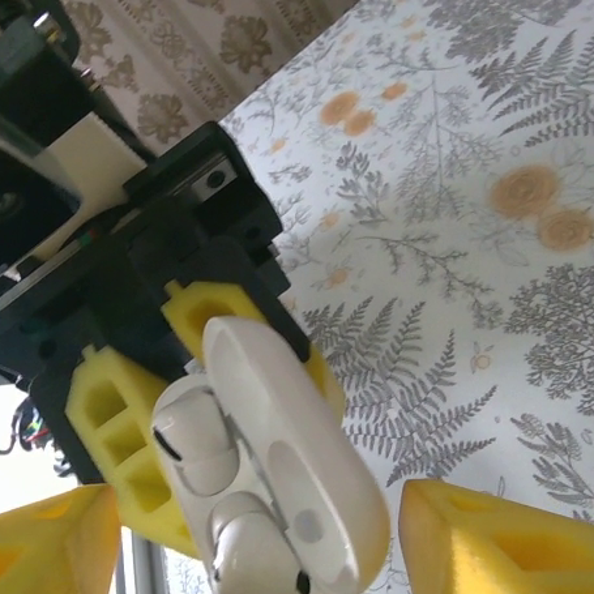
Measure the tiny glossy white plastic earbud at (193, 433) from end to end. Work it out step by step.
Actual size ≈ 2.1 cm
Opposite edges: (173, 402), (228, 484)
Apparent size = √((228 − 173)² + (484 − 402)²) = 99 px
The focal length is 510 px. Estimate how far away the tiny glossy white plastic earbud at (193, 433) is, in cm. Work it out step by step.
Depth = focal length × actual size ÷ apparent size = 510 × 2.1 ÷ 99 = 10.8 cm
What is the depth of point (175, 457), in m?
0.107
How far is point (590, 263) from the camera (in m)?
0.270
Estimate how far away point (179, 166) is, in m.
0.146
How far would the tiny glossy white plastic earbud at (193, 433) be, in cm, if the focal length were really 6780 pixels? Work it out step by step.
Depth = focal length × actual size ÷ apparent size = 6780 × 2.1 ÷ 99 = 143.8 cm
